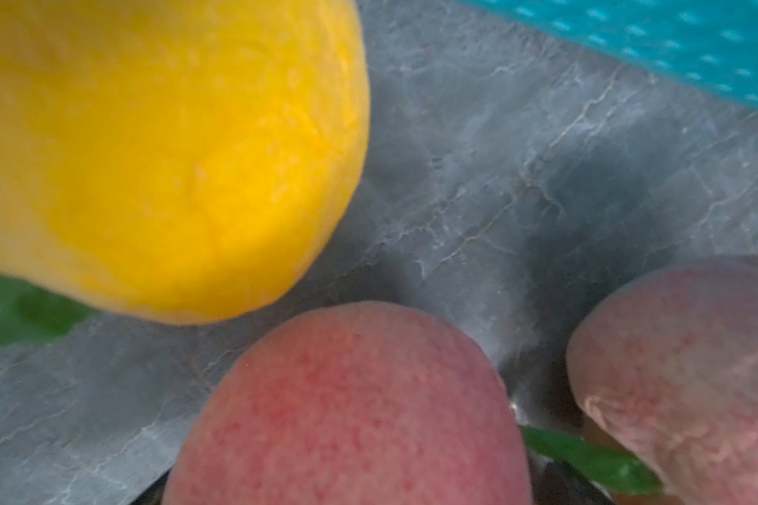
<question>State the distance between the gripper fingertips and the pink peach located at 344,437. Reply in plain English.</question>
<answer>The pink peach located at 344,437 sits 1.8 inches from the gripper's fingertips.</answer>
